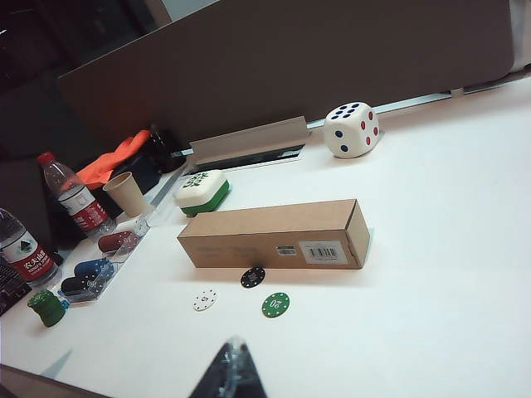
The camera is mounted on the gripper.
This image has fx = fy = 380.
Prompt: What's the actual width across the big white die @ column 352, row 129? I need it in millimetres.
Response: Approximately 110 mm.

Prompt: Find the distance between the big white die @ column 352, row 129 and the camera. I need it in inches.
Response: That's 27.3 in.

